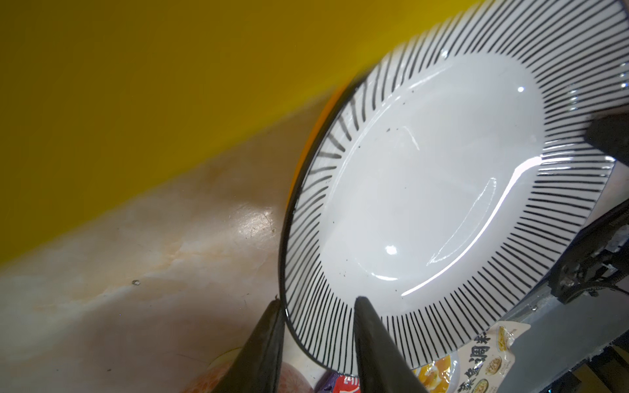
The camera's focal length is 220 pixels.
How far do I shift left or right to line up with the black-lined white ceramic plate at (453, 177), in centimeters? Just about 8.4 centimeters right.
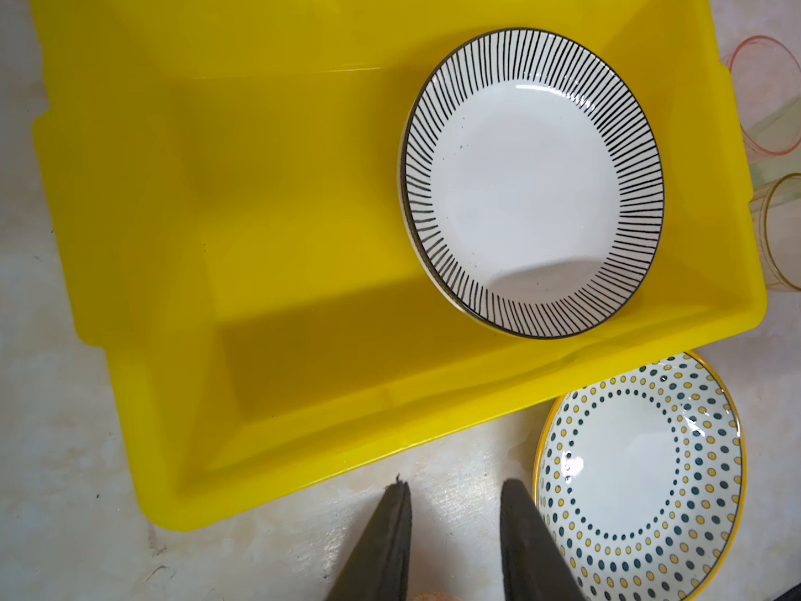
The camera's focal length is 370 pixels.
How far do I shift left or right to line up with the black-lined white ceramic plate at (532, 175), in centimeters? Just about 6.7 centimeters right.
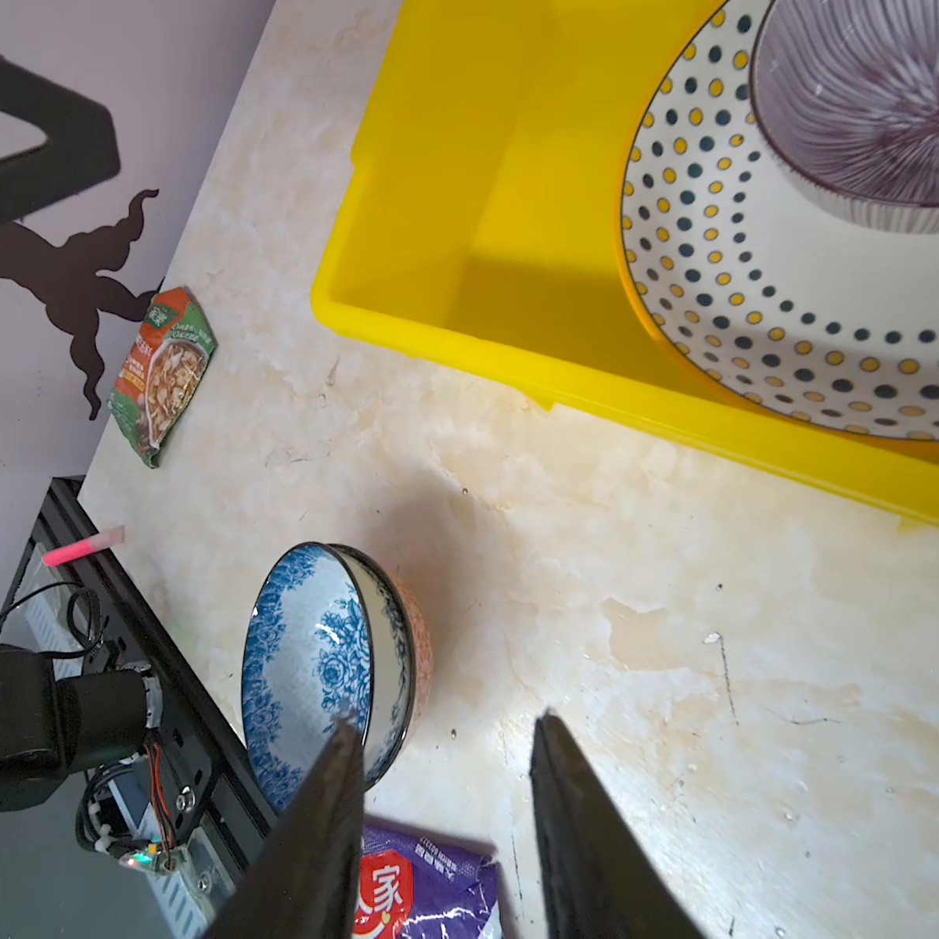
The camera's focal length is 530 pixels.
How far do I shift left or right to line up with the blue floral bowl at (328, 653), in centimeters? Just about 6.7 centimeters left.
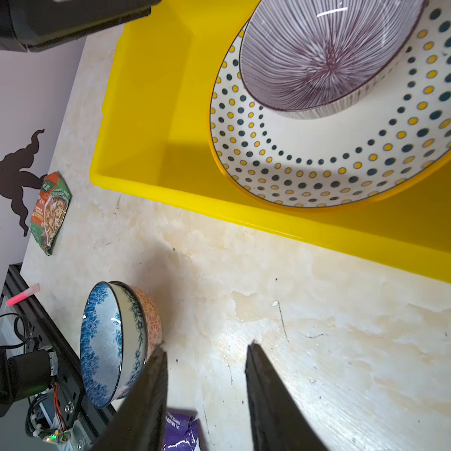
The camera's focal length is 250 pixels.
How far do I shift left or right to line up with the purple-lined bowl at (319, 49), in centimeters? Just about 9.9 centimeters right.
